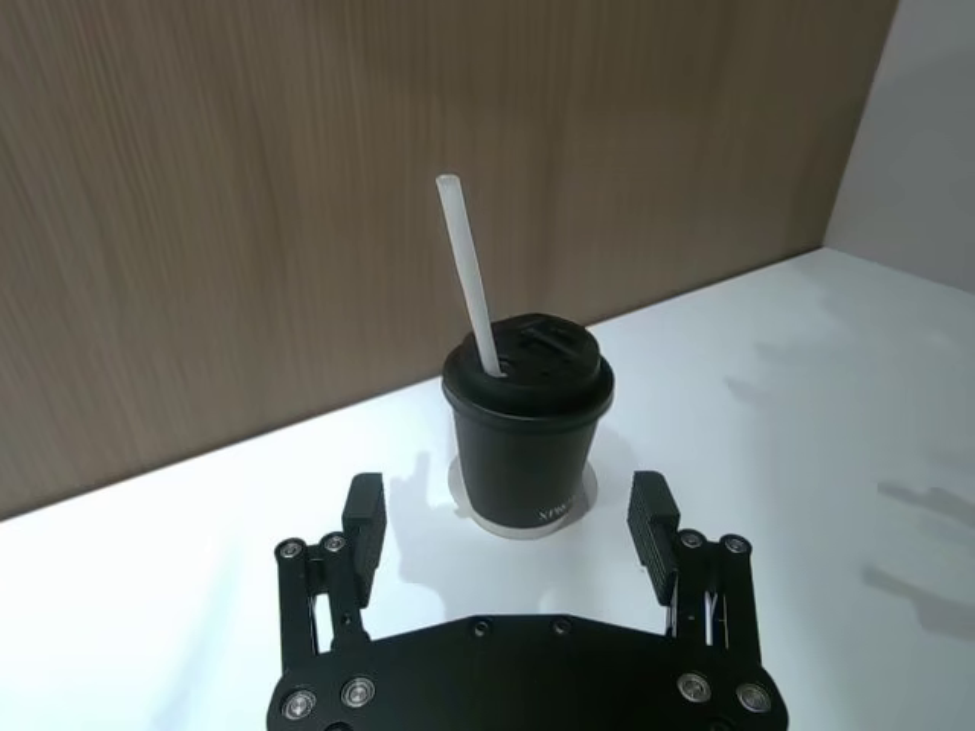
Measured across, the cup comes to 8 cm.
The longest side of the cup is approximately 12 cm.
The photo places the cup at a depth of 29 cm.
